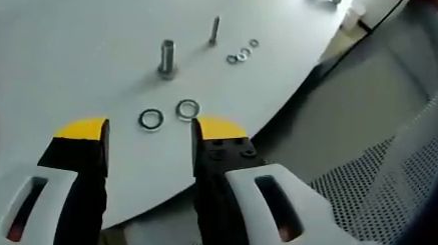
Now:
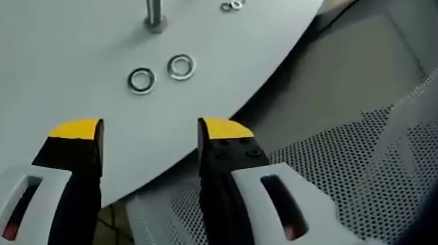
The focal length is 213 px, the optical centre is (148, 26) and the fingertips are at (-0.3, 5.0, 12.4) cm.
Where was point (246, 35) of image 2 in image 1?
[248, 84]
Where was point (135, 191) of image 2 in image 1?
[136, 217]
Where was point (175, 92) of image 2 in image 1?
[182, 131]
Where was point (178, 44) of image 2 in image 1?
[187, 90]
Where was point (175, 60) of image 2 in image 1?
[183, 104]
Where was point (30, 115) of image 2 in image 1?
[42, 139]
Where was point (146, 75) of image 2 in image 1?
[156, 115]
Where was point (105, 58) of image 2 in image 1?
[118, 98]
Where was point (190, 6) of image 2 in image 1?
[200, 57]
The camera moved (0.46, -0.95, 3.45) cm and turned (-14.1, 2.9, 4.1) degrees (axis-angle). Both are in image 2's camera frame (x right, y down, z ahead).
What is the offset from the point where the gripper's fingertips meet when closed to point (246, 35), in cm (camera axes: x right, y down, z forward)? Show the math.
Same point in image 1: (248, 84)
Lens distortion: too large to triangulate
Estimated depth ≈ 28.9 cm
Right of the camera ≈ 14.4 cm
Down from the camera ≈ 1.4 cm
Offset = (right, down, depth) − fingertips = (14.4, 1.4, 28.9) − (-0.3, 5.0, 12.4) = (14.7, -3.6, 16.5) cm
Would the fingertips close on that exact spot? no
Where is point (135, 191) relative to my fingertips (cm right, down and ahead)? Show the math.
Same point in image 1: (136, 217)
Lens distortion: too large to triangulate
Estimated depth ≈ 18.6 cm
Right of the camera ≈ -1.4 cm
Down from the camera ≈ 18.7 cm
Offset = (right, down, depth) − fingertips = (-1.4, 18.7, 18.6) − (-0.3, 5.0, 12.4) = (-1.1, 13.7, 6.2) cm
Would the fingertips close on that exact spot? no
